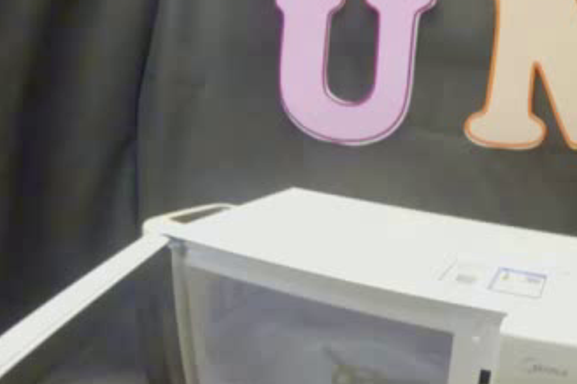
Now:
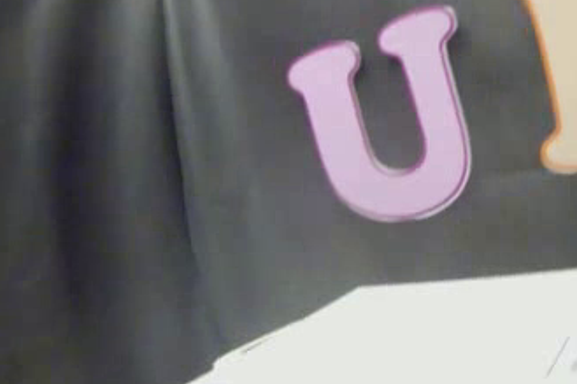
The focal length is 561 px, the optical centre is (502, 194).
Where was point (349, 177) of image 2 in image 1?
[299, 95]
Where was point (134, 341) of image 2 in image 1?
[58, 188]
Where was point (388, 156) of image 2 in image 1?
[338, 87]
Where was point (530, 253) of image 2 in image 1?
[424, 199]
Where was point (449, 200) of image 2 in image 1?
[377, 138]
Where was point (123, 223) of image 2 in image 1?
[82, 86]
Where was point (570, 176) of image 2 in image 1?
[481, 148]
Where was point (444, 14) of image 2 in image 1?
out of view
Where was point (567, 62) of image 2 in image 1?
[510, 60]
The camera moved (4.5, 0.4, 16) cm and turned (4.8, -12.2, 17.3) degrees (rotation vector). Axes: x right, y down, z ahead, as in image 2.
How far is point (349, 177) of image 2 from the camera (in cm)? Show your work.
Same point in image 1: (299, 95)
Lens distortion: too large to triangulate
Depth by eye ≈ 74.1 cm
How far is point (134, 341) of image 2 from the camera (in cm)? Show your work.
Same point in image 1: (58, 188)
Lens distortion: too large to triangulate
Depth by eye ≈ 85.8 cm
